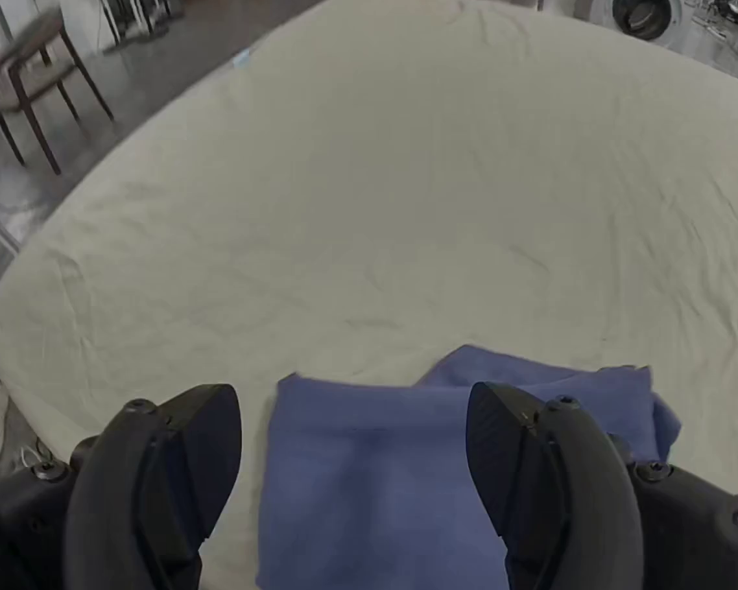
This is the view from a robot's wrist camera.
What depth would a depth sensor at the camera report for the point at x=90, y=139?
a. 3294 millimeters b. 6832 millimeters c. 1588 millimeters d. 766 millimeters
c
What depth would a depth sensor at the camera report for the point at x=543, y=371?
a. 242 millimeters b. 946 millimeters c. 381 millimeters d. 600 millimeters
a
What depth would a depth sensor at the camera report for the point at x=253, y=21?
a. 4549 millimeters b. 1199 millimeters c. 2336 millimeters
c
What depth would a depth sensor at the camera report for the point at x=271, y=214?
a. 338 millimeters b. 713 millimeters
a
What depth would a depth sensor at the camera report for the point at x=508, y=336?
a. 278 millimeters b. 519 millimeters
a
What depth would a depth sensor at the camera report for the point at x=188, y=228?
a. 327 millimeters b. 473 millimeters
a
How far from the point at x=271, y=214 is the point at x=188, y=228?
a. 123 millimeters b. 85 millimeters c. 59 millimeters d. 41 millimeters
b
Please tell me the depth of the point at x=506, y=133 as seen from the camera.
a. 1584 millimeters b. 207 millimeters c. 408 millimeters d. 804 millimeters
c
